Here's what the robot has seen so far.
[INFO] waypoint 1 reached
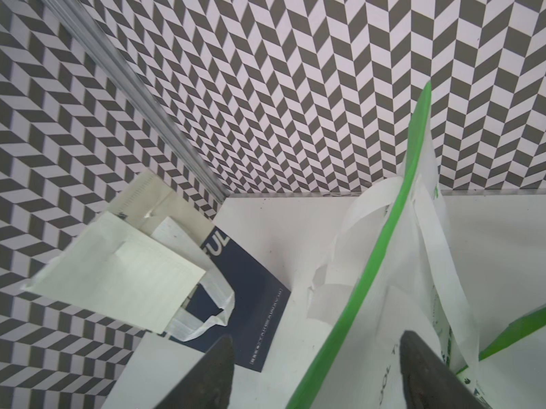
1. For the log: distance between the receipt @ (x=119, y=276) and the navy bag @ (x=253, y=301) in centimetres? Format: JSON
{"estimate_cm": 18.3}
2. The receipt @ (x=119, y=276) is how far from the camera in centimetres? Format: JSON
{"estimate_cm": 22.0}
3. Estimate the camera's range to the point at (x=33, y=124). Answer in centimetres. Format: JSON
{"estimate_cm": 42.4}
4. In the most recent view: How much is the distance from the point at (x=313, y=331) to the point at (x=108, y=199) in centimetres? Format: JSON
{"estimate_cm": 47.0}
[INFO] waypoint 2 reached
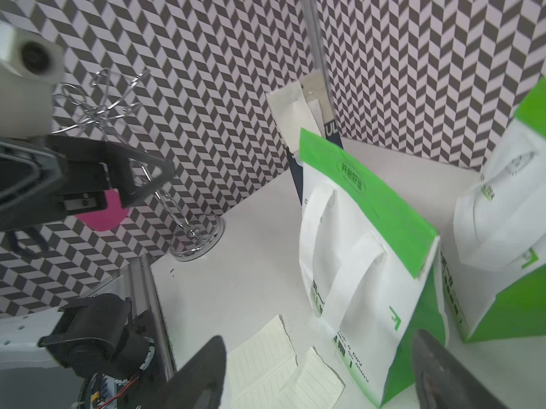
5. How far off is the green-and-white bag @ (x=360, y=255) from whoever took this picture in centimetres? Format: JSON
{"estimate_cm": 17.6}
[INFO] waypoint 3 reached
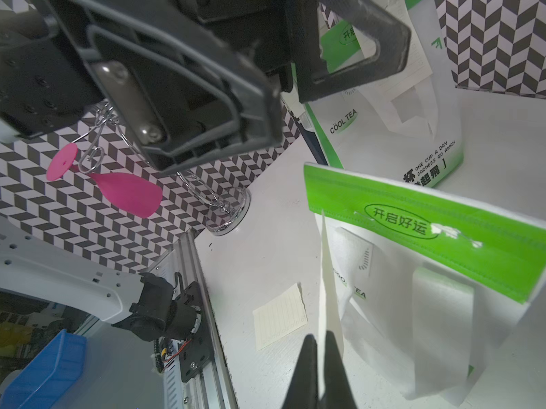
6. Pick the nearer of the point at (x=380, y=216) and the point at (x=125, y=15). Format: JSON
{"estimate": "point at (x=125, y=15)"}
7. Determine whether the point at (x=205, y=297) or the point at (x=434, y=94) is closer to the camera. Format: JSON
{"estimate": "point at (x=434, y=94)"}
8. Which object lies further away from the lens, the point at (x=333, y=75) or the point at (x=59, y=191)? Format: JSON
{"estimate": "point at (x=59, y=191)"}
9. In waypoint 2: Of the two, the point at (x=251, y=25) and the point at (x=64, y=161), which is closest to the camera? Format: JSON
{"estimate": "point at (x=64, y=161)"}
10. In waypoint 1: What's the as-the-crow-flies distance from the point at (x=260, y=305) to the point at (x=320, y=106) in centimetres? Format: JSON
{"estimate_cm": 32.9}
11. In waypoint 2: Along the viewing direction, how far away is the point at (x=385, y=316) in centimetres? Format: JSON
{"estimate_cm": 17.3}
